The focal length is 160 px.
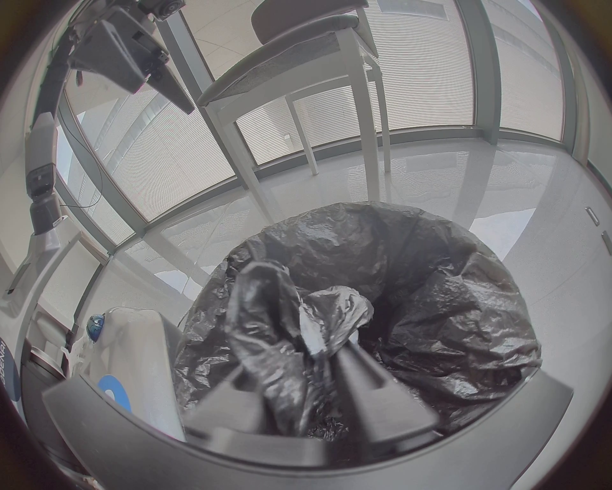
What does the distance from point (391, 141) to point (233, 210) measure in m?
0.909

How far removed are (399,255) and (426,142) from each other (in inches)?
38.29

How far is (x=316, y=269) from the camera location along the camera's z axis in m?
0.137

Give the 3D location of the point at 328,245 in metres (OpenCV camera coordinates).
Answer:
(0.018, 0.000, 0.130)

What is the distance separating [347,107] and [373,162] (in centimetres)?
71.6

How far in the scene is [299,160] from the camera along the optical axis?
0.851 m

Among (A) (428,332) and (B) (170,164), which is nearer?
(A) (428,332)

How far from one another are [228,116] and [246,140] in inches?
26.07

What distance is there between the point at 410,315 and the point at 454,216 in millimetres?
440

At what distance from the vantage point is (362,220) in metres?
0.129

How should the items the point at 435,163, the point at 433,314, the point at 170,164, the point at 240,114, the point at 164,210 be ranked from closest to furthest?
the point at 433,314, the point at 240,114, the point at 435,163, the point at 170,164, the point at 164,210

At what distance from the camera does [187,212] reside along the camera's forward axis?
106.7 centimetres

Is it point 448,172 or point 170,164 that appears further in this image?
point 170,164

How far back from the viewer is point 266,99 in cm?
23.9

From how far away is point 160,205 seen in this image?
1150 mm

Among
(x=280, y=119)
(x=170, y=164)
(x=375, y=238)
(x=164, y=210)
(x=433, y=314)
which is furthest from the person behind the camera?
(x=164, y=210)

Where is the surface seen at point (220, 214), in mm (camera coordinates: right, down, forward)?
(-461, -164, 821)

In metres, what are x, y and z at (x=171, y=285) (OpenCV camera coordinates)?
(-0.577, 0.170, 0.575)

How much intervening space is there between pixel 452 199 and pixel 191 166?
4.621 ft

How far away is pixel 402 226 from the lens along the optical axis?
0.369ft

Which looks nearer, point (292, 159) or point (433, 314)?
point (433, 314)

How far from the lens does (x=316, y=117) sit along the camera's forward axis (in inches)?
29.25

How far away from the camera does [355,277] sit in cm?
13.2
